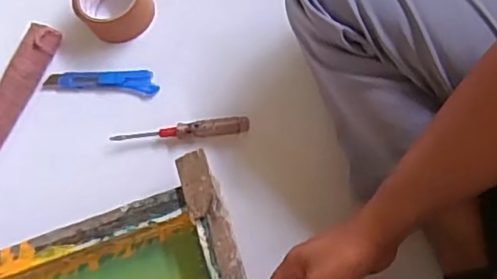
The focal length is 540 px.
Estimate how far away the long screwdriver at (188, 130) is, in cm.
68.1
